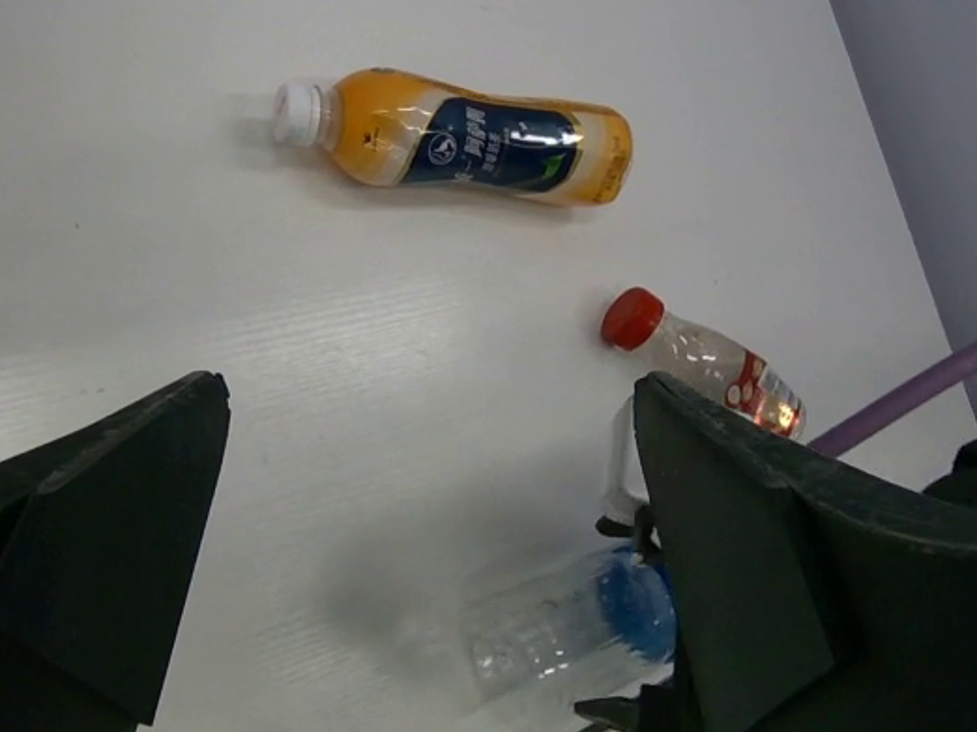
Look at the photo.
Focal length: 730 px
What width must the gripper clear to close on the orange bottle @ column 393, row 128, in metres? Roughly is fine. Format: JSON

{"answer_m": 0.05}

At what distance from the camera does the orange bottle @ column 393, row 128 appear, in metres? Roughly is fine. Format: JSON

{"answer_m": 0.38}

